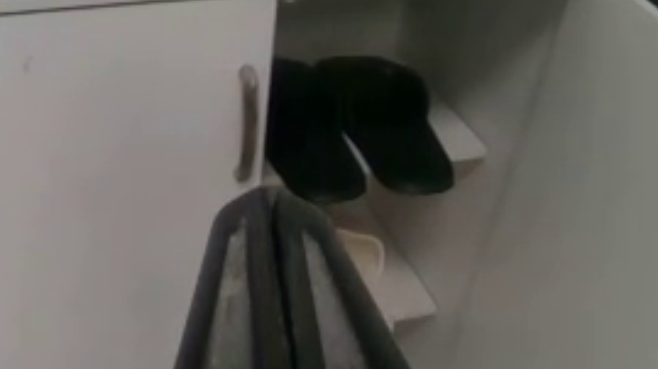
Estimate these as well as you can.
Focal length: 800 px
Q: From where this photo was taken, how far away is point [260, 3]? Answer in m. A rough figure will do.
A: 0.55 metres from the camera.
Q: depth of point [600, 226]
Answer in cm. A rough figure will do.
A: The depth is 71 centimetres.
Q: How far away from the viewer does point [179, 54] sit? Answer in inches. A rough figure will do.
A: That's 21 inches.
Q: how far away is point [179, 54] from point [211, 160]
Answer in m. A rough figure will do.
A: I get 0.09 metres.
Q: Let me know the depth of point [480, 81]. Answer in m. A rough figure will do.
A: 0.83 metres, roughly.
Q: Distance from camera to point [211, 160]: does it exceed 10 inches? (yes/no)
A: Yes.
